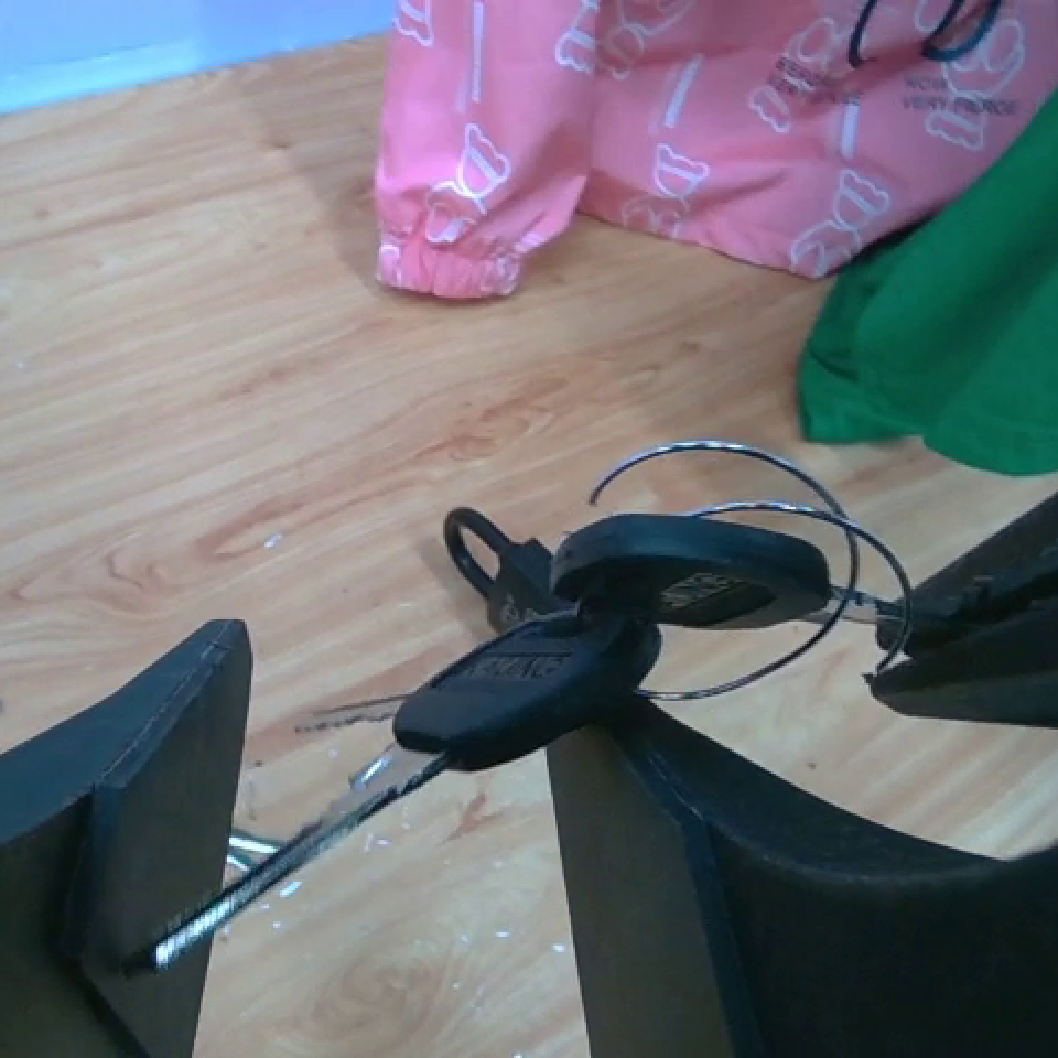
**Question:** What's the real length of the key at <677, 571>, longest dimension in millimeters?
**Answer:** 29

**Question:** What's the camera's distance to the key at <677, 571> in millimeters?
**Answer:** 98

